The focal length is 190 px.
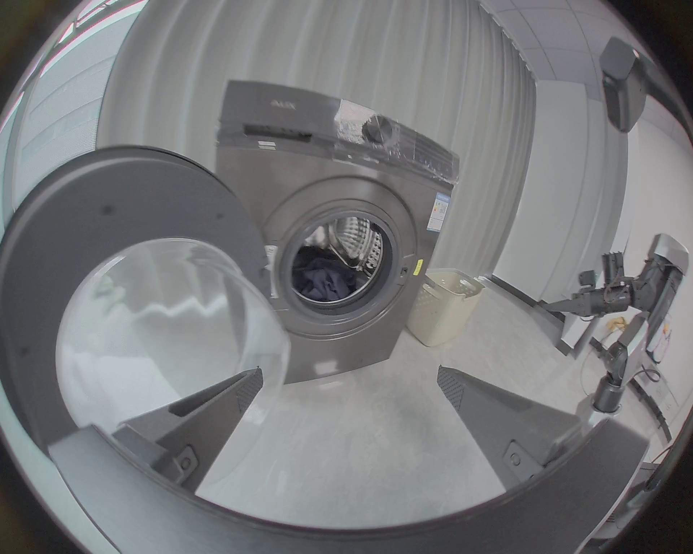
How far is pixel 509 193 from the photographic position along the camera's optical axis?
1.494 meters

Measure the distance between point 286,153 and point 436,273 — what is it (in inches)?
38.48

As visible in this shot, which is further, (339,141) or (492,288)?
(492,288)

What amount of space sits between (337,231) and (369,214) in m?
0.317

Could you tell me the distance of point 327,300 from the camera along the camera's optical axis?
58.5 centimetres

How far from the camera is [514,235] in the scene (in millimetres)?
1797

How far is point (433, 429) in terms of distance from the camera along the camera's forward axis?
519 mm

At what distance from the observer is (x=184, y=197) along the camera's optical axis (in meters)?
0.138

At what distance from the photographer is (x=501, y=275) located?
2.013 metres

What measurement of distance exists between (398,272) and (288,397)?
56.8 centimetres

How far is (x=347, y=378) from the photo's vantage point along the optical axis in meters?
0.693

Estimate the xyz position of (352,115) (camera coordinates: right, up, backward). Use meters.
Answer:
(0.014, 0.304, -0.286)

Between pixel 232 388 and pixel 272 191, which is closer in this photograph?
pixel 232 388

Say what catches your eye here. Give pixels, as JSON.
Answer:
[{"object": "open door", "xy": [143, 289]}]

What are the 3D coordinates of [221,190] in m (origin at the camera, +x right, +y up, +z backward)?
(-0.146, 0.101, -0.183)

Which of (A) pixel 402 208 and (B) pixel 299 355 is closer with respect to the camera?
(A) pixel 402 208

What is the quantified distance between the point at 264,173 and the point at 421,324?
947 millimetres

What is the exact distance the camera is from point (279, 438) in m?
0.437
